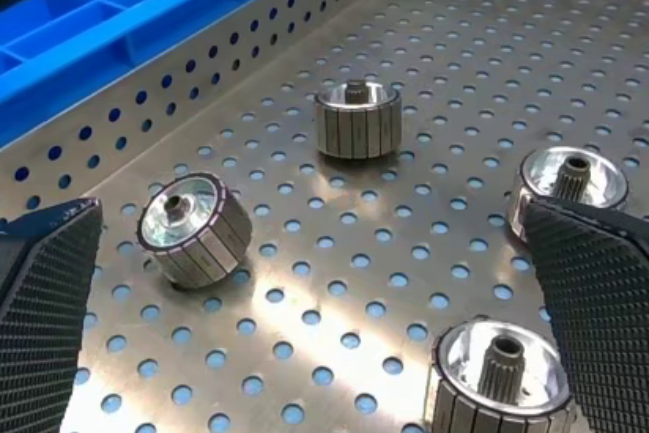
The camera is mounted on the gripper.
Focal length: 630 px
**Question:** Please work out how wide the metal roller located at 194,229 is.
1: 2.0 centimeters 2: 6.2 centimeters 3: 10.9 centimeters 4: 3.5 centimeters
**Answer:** 4

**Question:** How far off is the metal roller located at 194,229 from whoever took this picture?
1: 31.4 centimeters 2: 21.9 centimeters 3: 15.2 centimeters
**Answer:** 2

